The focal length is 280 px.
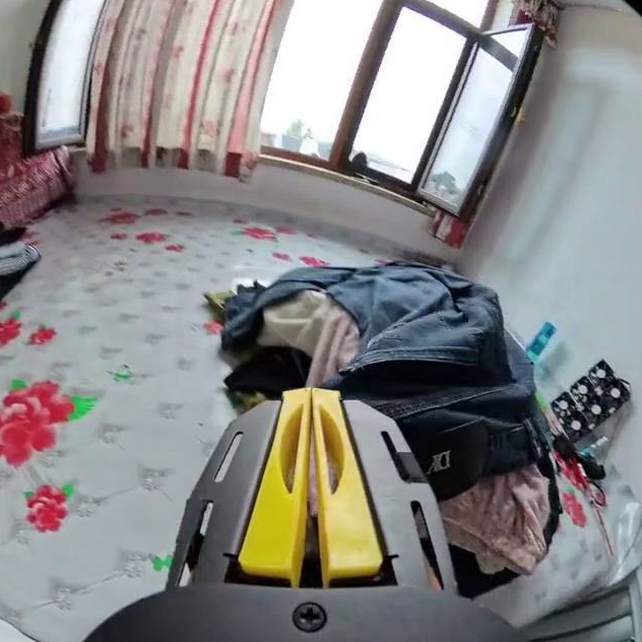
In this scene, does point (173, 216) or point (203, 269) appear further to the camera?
point (173, 216)

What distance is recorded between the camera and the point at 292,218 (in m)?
1.720

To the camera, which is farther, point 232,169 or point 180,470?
point 232,169

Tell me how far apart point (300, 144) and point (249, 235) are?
83.3 centimetres

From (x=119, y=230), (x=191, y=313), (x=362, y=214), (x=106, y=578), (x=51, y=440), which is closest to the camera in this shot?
(x=106, y=578)

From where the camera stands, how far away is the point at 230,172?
61.24 inches

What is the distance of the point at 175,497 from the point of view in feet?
1.010

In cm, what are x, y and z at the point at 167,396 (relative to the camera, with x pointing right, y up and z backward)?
(-27.6, -12.4, -45.2)

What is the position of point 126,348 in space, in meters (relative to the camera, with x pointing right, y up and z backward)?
(-0.411, -0.038, -0.523)

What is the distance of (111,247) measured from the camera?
37.63 inches

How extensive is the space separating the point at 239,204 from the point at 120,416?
1.590 metres

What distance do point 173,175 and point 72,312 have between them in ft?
4.294

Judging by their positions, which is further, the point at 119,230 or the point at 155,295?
the point at 119,230

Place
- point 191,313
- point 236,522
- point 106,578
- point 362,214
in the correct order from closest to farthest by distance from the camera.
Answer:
1. point 236,522
2. point 106,578
3. point 191,313
4. point 362,214

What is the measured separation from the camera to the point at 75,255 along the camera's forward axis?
0.855m

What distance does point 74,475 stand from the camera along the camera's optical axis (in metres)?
0.274

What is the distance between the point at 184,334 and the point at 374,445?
62.4cm

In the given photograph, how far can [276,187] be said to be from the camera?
5.462ft

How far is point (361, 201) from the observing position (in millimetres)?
1733

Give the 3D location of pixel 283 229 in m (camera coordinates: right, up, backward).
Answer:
(-0.196, 0.515, -1.579)

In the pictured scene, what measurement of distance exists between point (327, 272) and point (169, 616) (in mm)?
614

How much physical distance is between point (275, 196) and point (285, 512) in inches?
72.73

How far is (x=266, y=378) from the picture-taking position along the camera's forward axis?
1.564ft
